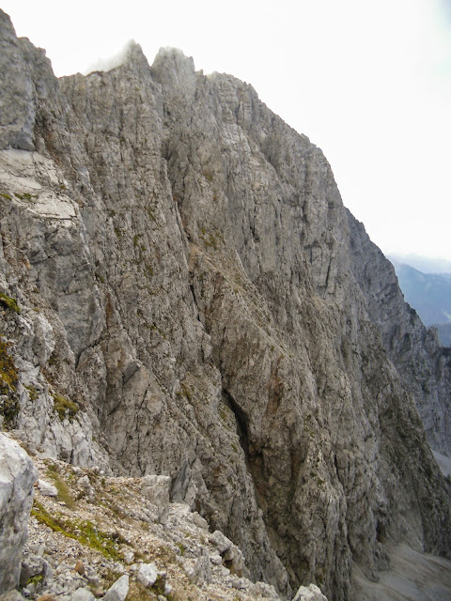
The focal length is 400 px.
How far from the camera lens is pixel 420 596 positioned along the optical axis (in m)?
73.2

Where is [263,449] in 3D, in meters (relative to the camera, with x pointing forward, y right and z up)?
(56.22, 5.34, -20.91)

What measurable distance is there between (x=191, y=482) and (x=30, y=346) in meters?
23.6

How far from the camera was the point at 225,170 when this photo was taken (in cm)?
6956

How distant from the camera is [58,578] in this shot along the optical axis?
1045 cm

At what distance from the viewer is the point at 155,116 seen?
5762cm

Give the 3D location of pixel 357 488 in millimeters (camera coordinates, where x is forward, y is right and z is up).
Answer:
(72750, 23980, -34221)

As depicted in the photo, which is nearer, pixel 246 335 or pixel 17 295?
pixel 17 295

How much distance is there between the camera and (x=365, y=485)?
74.3m

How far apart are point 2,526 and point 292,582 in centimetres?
5442

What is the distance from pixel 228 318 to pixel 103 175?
24234 mm

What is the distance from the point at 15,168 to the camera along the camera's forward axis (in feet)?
106

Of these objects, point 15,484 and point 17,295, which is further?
point 17,295

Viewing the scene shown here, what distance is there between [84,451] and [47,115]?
3210cm

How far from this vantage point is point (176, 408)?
40.2m

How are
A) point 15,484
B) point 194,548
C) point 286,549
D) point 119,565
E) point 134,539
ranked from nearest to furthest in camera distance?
1. point 15,484
2. point 119,565
3. point 134,539
4. point 194,548
5. point 286,549

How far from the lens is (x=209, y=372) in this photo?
5006cm

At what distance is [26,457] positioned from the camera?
1030cm

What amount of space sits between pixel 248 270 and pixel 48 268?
43.8 metres

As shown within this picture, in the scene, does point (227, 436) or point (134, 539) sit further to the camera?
point (227, 436)

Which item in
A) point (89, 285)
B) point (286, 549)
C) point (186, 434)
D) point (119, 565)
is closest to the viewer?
point (119, 565)

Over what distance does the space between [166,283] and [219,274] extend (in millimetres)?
10399

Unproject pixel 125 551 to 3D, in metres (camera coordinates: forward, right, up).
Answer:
(14.16, -3.54, -8.89)
